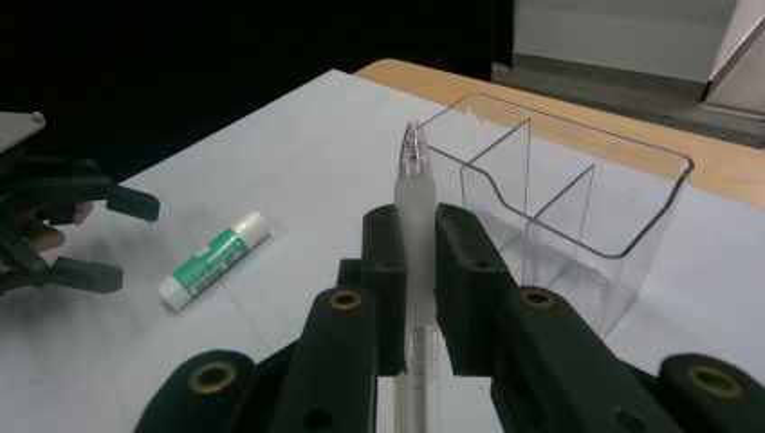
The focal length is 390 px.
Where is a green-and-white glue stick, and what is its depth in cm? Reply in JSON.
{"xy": [206, 266], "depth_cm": 30.5}
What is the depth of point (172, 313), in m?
0.30
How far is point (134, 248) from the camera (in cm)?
37.2
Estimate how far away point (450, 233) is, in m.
0.09
